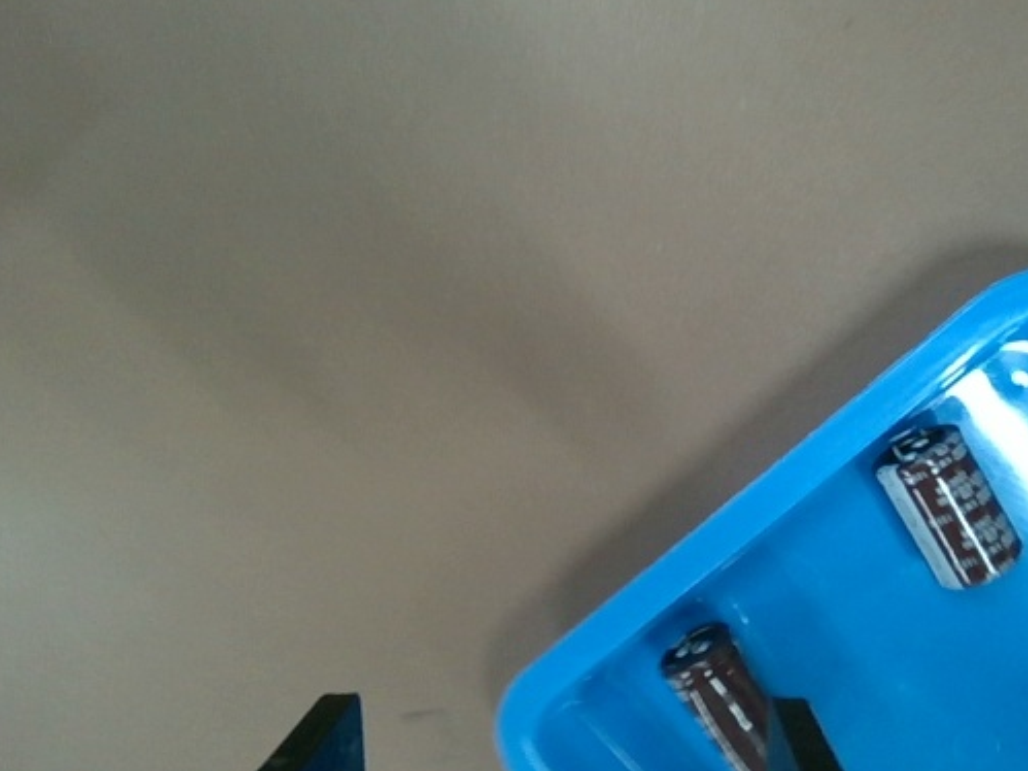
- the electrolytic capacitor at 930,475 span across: 28 mm
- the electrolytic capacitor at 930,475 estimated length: 52 mm
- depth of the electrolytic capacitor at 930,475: 246 mm
